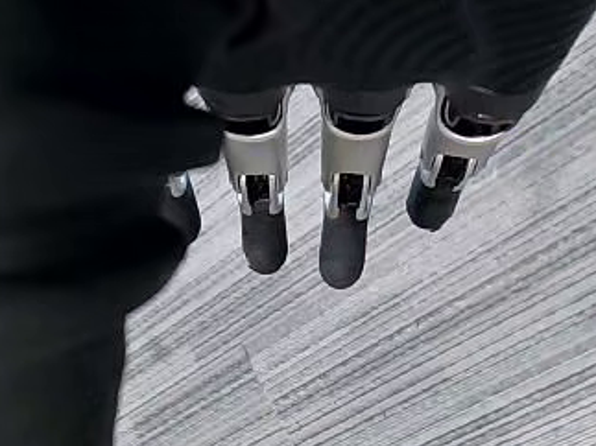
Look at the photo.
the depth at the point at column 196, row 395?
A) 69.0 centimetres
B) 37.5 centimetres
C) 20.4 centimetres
A
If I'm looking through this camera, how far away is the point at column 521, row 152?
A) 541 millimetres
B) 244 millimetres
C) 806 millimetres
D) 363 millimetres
A
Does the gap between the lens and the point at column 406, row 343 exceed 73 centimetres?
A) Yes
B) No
B
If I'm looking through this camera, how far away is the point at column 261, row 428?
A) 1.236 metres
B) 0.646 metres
B
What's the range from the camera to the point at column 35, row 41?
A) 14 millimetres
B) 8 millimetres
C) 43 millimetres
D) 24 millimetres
C
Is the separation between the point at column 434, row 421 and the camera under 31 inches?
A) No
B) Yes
B
